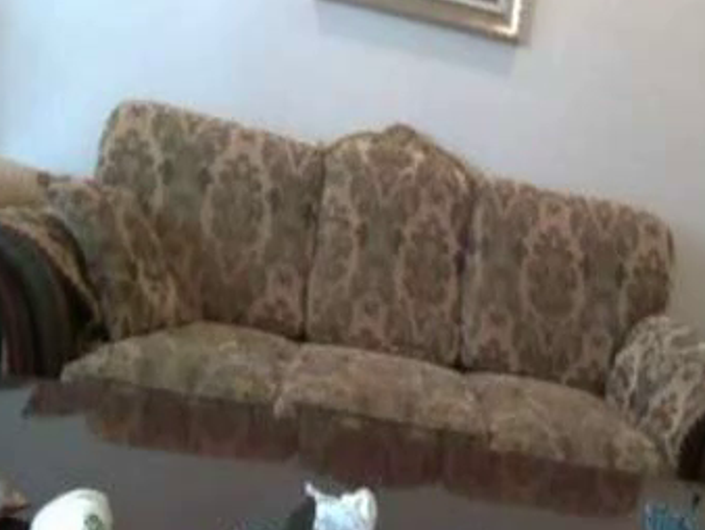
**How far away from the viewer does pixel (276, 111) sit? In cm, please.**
Looks like 272.7 cm.

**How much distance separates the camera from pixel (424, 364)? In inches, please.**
Roughly 90.0 in.

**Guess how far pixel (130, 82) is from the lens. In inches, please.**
Depth: 107.2 in.

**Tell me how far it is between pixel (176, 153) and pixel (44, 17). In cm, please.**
It's about 73.6 cm.

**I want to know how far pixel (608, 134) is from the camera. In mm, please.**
That's 2680 mm.

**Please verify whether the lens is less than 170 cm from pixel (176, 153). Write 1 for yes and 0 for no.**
0

